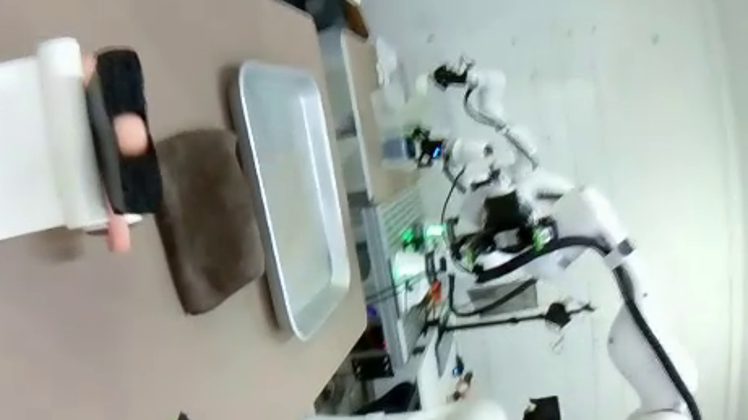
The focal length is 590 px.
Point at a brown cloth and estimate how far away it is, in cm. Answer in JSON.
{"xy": [205, 218], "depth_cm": 58.2}
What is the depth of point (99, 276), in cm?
44.6
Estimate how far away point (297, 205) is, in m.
0.860
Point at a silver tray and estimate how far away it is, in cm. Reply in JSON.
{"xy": [276, 101], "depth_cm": 84.5}
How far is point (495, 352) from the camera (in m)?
3.575
